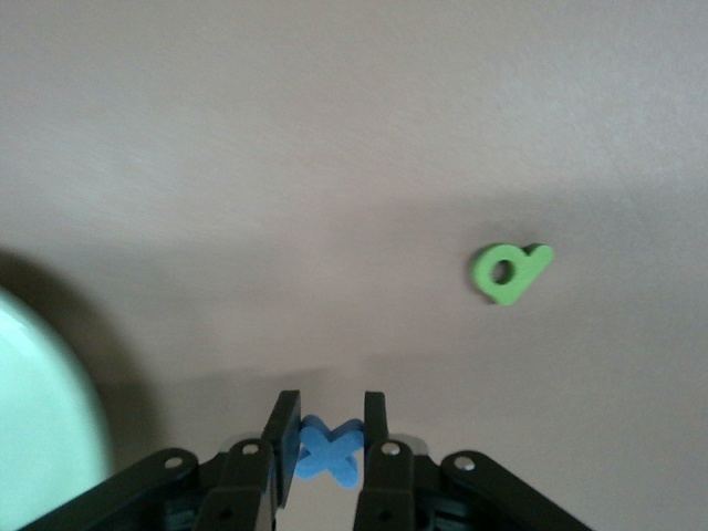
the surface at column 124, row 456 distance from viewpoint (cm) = 21
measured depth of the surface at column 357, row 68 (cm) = 18
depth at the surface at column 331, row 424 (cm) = 21
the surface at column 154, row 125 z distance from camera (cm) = 18
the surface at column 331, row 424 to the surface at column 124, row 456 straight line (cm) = 10
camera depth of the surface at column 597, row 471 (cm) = 21
